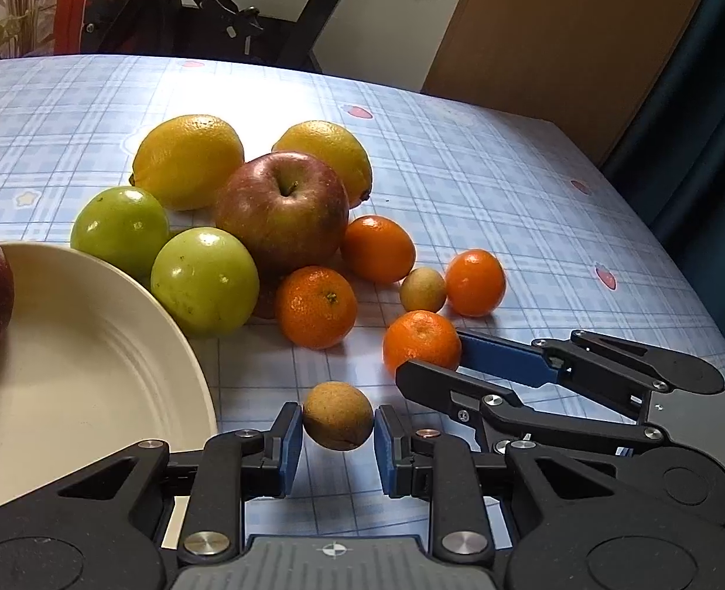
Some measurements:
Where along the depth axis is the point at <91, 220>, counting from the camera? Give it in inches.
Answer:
I'd estimate 6.5in.
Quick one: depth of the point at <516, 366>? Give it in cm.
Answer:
Roughly 19.1cm from the viewpoint.
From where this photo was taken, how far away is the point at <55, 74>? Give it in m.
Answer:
I'd say 0.304m.
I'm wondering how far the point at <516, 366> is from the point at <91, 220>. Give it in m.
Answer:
Just about 0.203m.
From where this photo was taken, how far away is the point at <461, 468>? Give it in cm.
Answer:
It's roughly 8.4cm from the lens.
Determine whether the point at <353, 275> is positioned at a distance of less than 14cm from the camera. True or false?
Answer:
false
